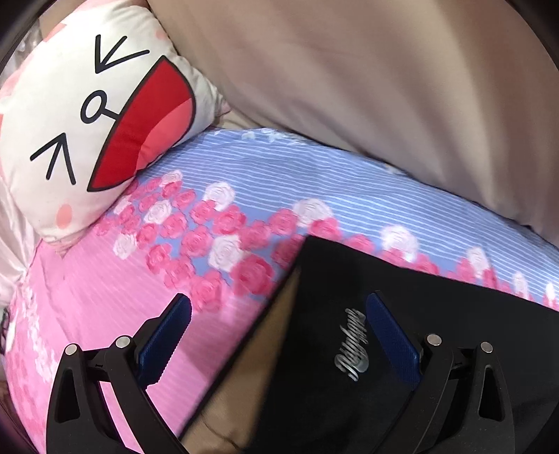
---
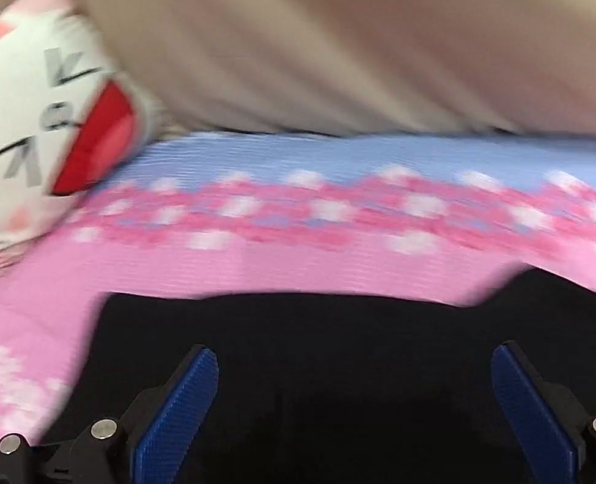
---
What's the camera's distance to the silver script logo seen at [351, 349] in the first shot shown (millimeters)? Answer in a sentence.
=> From where the picture was taken, the silver script logo seen at [351, 349] in the first shot shown is about 122 millimetres away.
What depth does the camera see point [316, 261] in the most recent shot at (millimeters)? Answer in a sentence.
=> By my estimate, point [316, 261] in the most recent shot is 319 millimetres from the camera.
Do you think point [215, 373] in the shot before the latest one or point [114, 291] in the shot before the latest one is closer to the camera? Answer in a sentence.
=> The nearer to the camera, of point [215, 373] in the shot before the latest one and point [114, 291] in the shot before the latest one, is point [215, 373] in the shot before the latest one.
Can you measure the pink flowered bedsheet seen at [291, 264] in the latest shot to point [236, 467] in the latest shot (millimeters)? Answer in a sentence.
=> A string stretched from the pink flowered bedsheet seen at [291, 264] in the latest shot to point [236, 467] in the latest shot would measure 177 millimetres.
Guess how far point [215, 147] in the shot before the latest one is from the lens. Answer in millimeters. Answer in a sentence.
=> Point [215, 147] in the shot before the latest one lies at roughly 283 millimetres from the camera.
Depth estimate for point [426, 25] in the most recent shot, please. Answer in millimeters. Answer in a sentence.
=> Point [426, 25] in the most recent shot has a depth from the camera of 289 millimetres.
